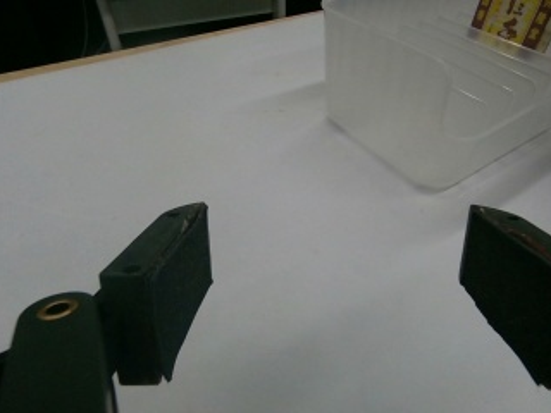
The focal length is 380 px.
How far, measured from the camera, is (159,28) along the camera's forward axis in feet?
5.521

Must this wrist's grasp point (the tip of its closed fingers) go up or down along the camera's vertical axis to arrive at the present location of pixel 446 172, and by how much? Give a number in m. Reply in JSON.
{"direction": "up", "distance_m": 0.030}

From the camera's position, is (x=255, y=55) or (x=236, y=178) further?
(x=255, y=55)

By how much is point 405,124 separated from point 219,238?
0.139 m

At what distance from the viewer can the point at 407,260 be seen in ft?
0.708

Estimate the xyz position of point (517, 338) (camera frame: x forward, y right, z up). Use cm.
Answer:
(7.7, 5.2, -2.9)

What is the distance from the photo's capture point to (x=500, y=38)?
313 mm

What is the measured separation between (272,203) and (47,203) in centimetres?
14.8

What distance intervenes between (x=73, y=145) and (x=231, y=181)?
0.439 feet

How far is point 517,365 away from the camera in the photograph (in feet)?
0.562

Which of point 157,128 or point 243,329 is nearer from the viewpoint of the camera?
point 243,329

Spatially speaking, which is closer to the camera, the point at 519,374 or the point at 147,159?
the point at 519,374

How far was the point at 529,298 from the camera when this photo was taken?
0.073 m

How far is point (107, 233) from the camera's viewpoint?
0.235 metres

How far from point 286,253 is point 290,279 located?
1.8 cm

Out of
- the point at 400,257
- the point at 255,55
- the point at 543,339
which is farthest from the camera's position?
the point at 255,55

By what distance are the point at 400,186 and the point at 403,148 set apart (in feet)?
0.090

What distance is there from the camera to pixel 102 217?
245 millimetres

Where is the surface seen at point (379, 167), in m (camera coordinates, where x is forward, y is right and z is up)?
(0.276, 0.078, 0.029)

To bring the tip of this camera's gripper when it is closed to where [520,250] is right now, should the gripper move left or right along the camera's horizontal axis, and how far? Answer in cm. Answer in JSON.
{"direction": "right", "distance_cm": 3.5}

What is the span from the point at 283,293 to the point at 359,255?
52mm

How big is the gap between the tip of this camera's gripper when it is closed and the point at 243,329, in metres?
0.099

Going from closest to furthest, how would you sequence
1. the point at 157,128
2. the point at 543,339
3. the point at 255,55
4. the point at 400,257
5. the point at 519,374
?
the point at 543,339 → the point at 519,374 → the point at 400,257 → the point at 157,128 → the point at 255,55

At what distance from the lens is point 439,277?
20.7 cm

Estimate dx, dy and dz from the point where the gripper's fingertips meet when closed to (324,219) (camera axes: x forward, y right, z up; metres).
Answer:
(0.128, 0.015, -0.001)

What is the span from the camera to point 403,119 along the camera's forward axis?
23.7cm

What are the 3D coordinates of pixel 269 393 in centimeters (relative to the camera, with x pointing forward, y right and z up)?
(16.7, -0.2, -8.4)
